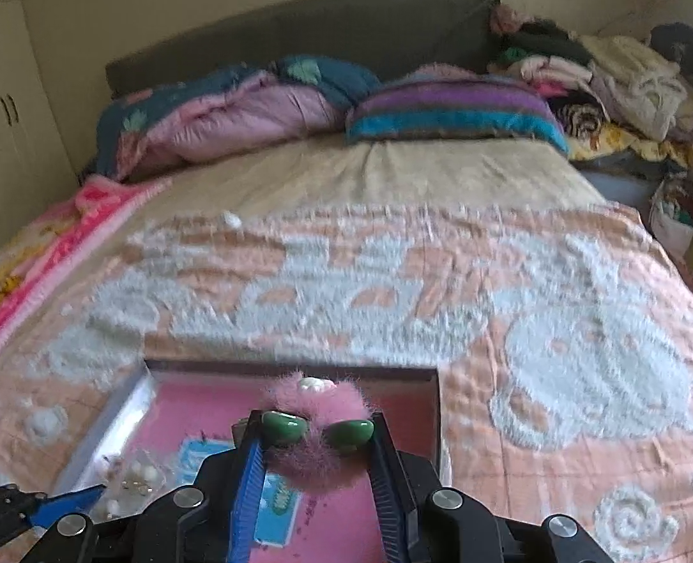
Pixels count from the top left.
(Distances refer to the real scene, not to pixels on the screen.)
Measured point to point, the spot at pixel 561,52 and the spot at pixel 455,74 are 0.520 m apart.
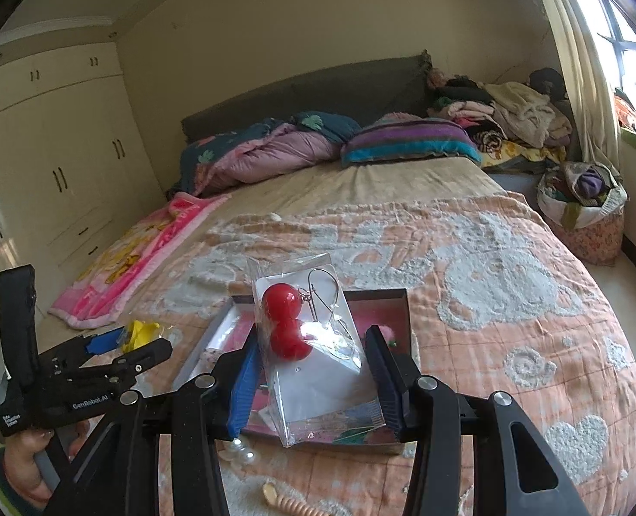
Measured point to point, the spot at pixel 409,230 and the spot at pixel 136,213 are 2.723 m apart.
